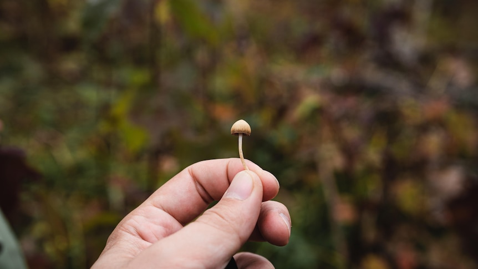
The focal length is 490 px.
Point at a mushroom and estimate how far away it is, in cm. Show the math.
Position in the image: (239, 132)
Edge pixels: (239, 120), (244, 168)
Size in the image = sqrt((244 - 239)^2 + (168 - 120)^2) = 48 px
True size ≈ 2.7 cm
Distance = focal length * true size / size in the image = 490 * 2.7 / 48 = 27.6 cm
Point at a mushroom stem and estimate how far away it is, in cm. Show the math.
Position in the image: (241, 153)
Edge pixels: (239, 133), (244, 169)
Size in the image = sqrt((244 - 239)^2 + (169 - 133)^2) = 36 px
True size ≈ 2.0 cm
Distance = focal length * true size / size in the image = 490 * 2.0 / 36 = 27.2 cm
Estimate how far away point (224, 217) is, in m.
0.230
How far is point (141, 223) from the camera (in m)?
0.268
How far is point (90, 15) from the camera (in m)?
0.351
